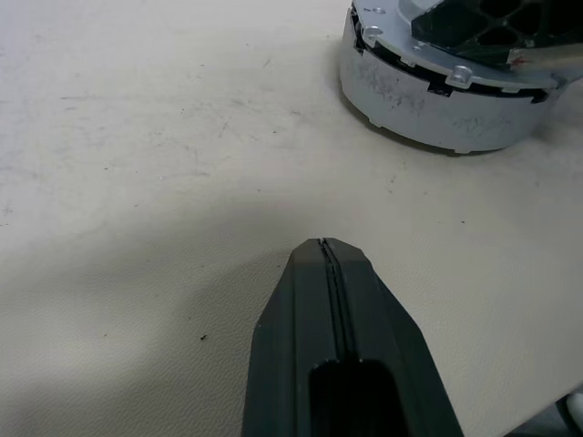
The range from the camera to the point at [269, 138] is 6 inches.
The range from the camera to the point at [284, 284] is 3 inches.
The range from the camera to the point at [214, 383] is 3 inches.
